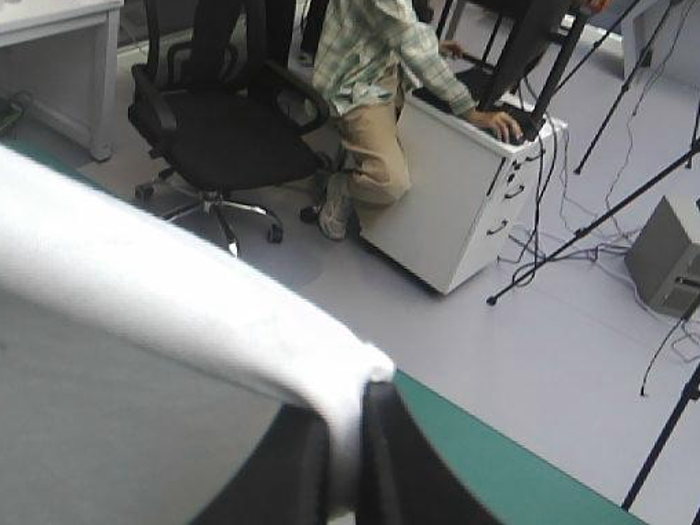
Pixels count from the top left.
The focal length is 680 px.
Tell me the distance from the camera to the spot at 68,99. Give it in meters. Just the number.
Answer:
2.52
The spot at 68,99 to the spot at 356,294, how far (meters)? Just the number.
Answer:
1.30
How far away from the viewer does the spot at 567,211 sit (meters)? Just the number.
Answer:
3.06
Estimate the distance between the camera and the spot at 356,294. Give it in meters. Just the number.
Answer:
2.34
Give the depth of the spot at 664,232 relative to the camera. Give it in meters. Just the number.
Answer:
2.65
